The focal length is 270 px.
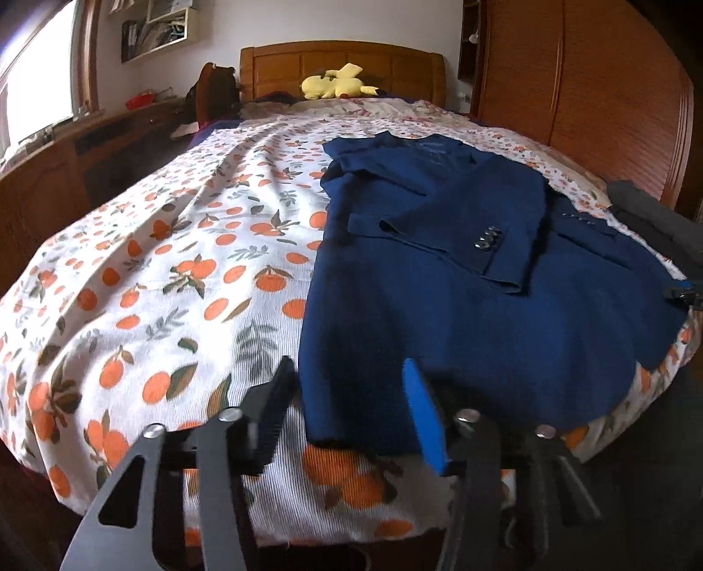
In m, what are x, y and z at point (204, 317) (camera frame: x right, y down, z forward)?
(-0.099, 0.015, 0.164)

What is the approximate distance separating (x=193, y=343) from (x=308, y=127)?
838 mm

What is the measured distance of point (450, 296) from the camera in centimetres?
16.9

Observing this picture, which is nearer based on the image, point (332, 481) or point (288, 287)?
point (332, 481)

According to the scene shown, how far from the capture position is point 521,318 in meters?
0.16

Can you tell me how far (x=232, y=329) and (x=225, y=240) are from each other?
0.419ft

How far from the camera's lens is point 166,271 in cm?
20.3

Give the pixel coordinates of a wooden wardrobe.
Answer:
[592, 88]

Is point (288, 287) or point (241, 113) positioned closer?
point (288, 287)

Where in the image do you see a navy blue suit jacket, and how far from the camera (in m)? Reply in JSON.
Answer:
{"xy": [483, 272], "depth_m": 0.198}

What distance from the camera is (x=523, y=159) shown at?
662mm

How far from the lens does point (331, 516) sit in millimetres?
87

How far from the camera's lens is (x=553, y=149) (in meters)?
0.73

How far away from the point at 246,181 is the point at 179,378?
34.0cm

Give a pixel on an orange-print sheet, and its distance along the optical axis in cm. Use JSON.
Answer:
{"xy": [175, 263], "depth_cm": 21.2}

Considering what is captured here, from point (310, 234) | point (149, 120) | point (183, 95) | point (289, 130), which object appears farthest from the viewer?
point (183, 95)

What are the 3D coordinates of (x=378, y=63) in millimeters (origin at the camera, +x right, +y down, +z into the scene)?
(205, -1659, 1395)

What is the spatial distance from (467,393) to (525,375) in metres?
0.04

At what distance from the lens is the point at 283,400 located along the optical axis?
0.10 meters

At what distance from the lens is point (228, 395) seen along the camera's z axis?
0.373ft

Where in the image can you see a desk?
(110, 131)

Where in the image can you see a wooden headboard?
(322, 60)
